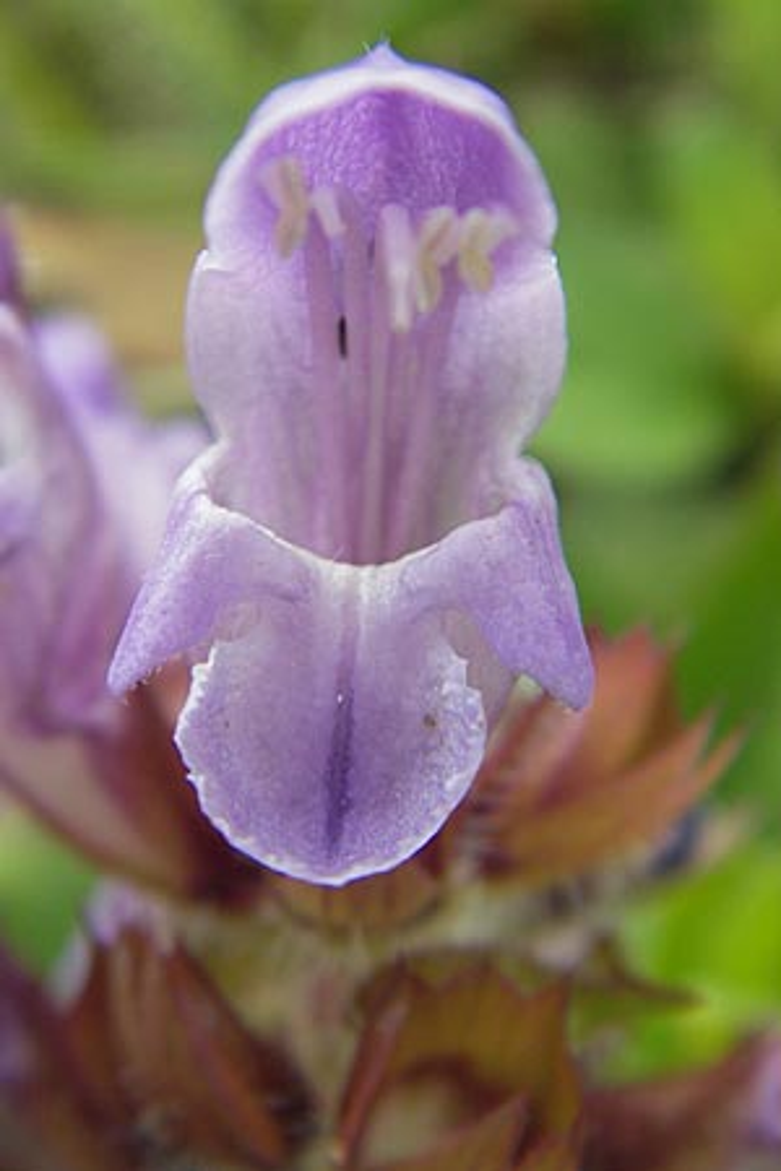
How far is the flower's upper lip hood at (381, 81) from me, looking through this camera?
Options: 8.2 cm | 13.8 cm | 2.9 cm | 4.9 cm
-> 4.9 cm
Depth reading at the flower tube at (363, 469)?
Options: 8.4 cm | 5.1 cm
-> 5.1 cm
